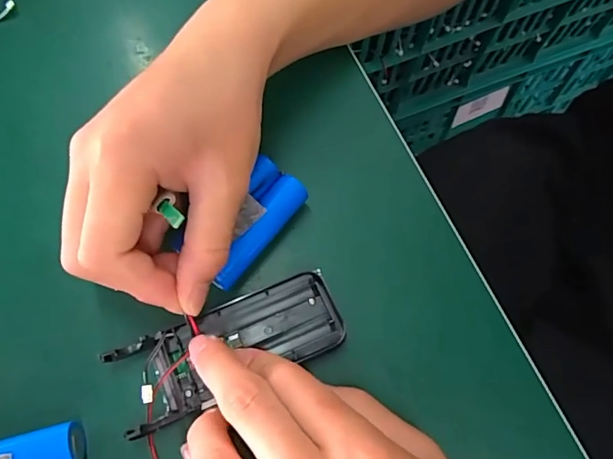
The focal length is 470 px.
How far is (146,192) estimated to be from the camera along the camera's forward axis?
7.20 inches

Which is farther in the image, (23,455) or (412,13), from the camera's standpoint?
(412,13)

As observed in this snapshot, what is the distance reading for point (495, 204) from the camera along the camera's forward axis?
403mm

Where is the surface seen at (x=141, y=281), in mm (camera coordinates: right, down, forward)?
(-68, 21, 191)

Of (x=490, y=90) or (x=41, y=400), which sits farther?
(x=490, y=90)

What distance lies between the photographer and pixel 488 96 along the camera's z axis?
767 mm

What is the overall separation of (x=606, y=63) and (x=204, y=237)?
0.890 m

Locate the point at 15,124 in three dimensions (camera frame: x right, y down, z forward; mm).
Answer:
(-165, -60, 264)

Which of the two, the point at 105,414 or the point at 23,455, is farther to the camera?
the point at 105,414

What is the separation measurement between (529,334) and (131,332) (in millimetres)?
305

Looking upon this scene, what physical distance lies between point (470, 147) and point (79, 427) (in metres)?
0.366

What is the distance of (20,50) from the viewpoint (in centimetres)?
28.8

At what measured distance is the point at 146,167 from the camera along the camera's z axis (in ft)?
0.591

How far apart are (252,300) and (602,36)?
0.769m

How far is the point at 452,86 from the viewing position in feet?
2.213

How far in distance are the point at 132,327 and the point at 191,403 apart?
4.8 centimetres

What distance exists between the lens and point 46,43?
0.304 m

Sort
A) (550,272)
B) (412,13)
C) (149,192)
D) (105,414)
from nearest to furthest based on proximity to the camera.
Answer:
(149,192) → (105,414) → (412,13) → (550,272)

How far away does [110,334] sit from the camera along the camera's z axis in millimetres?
221

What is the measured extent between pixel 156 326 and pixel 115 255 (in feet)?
0.180

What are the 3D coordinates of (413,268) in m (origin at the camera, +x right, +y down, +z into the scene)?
(0.061, 0.022, 0.271)

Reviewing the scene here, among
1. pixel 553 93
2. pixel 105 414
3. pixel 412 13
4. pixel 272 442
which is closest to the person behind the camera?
pixel 272 442

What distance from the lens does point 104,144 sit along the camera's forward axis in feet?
0.581
